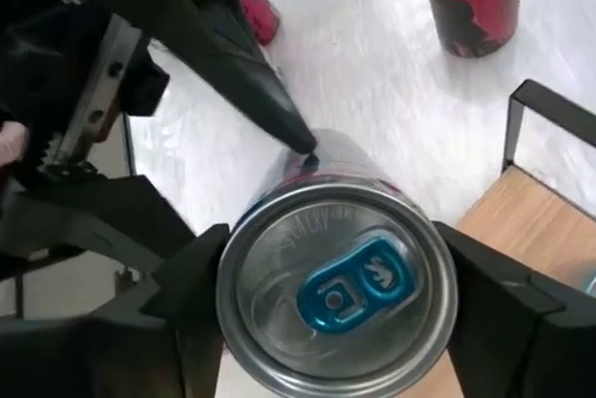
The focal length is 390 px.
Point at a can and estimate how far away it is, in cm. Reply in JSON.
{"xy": [337, 289], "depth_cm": 7.4}
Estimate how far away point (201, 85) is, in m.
0.51
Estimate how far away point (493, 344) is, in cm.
7.8
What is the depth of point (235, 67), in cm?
10.7
